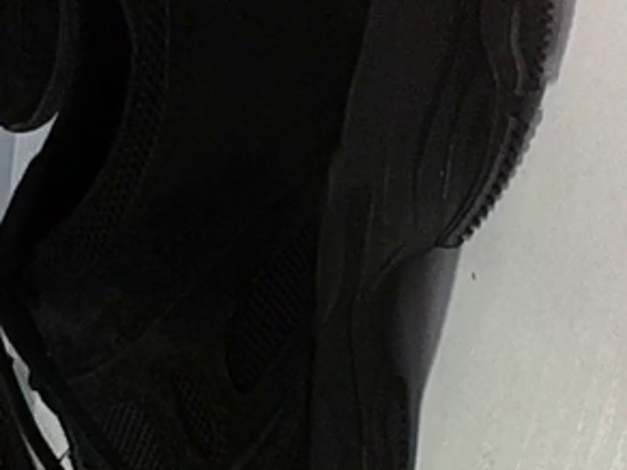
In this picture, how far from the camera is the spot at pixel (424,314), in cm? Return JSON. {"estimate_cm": 19.4}
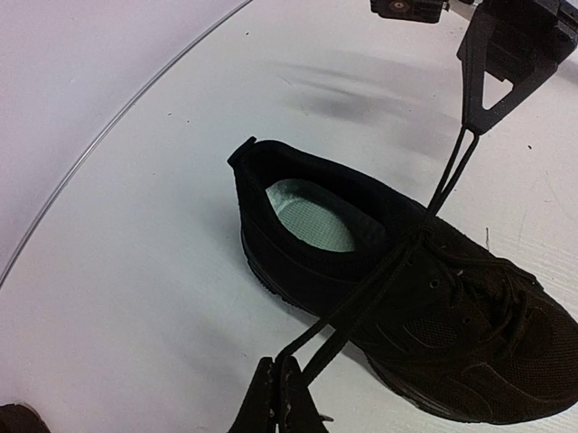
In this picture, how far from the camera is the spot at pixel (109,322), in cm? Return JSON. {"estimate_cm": 25.8}
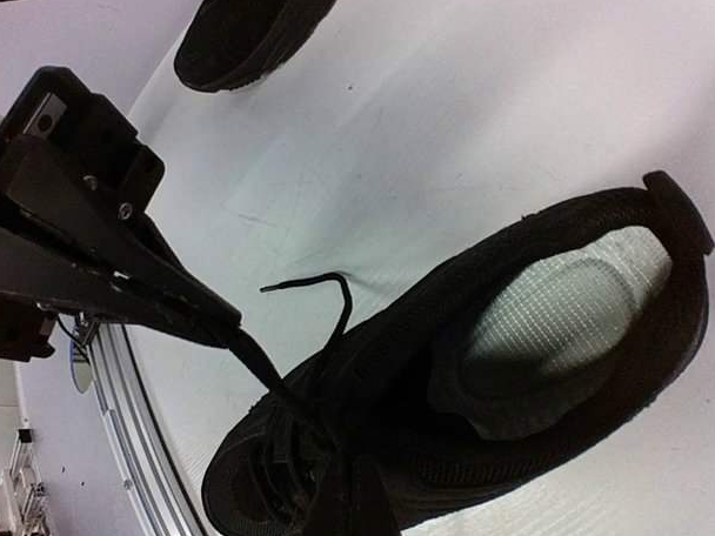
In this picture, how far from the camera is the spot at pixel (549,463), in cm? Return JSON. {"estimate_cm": 9.6}
